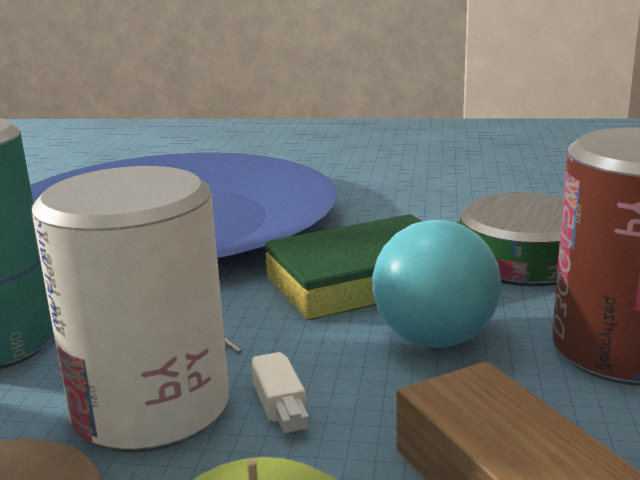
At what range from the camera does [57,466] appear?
1.086 feet

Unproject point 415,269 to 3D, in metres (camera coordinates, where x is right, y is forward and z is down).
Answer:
(0.047, 0.386, 0.014)

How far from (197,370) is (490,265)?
0.154 metres

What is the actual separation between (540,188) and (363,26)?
2.240 metres

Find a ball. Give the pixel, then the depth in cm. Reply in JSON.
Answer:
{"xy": [436, 283], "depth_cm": 38.2}

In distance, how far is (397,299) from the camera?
391mm

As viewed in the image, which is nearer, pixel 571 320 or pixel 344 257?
pixel 571 320

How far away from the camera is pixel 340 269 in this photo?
0.455 m

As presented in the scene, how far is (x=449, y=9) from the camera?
2691 mm

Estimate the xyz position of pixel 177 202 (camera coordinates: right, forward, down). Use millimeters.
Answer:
(-57, 316, -15)

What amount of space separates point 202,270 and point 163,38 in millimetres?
2812

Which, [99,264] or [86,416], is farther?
[86,416]

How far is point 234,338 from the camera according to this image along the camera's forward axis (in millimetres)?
437

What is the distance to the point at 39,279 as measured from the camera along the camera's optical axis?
0.420 metres

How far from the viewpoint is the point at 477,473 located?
28.2 cm

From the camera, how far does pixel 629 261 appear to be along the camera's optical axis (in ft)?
1.163

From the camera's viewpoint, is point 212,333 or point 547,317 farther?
point 547,317

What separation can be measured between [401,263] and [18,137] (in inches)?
7.95

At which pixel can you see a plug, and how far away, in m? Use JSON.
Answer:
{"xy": [280, 391], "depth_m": 0.360}
